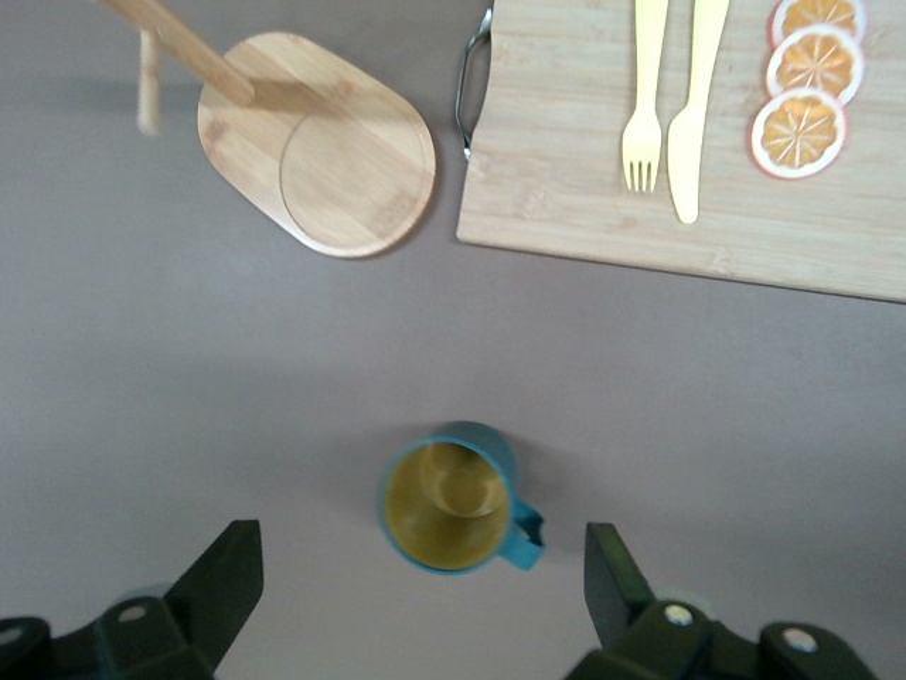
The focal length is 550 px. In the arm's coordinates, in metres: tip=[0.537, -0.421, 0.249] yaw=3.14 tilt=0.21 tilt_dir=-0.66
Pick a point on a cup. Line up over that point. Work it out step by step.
Cup: at (450, 499)
Going straight down, the gripper lands at: (491, 455)
Offset right in the picture: about -0.036 m
Offset up in the picture: about -0.040 m
Picture right, in the arm's axes = (cos(yaw), sin(yaw)) = (cos(3.14), sin(3.14)) = (-1.000, 0.002)
Picture up, in the arm's axes = (-sin(yaw), cos(yaw)) = (-0.002, -1.000)
Move = offset right * picture right + offset up * picture up = -0.036 * (-1.000, 0.002) + (-0.040) * (-0.002, -1.000) = (0.036, 0.040) m
Goal = tip + move = (0.537, -0.421) + (0.036, 0.040) = (0.573, -0.381) m
Length of the move = sqrt(0.036^2 + 0.040^2) = 0.054 m
Lined up to begin with (within 0.02 m)? 0.054 >= 0.02, so no
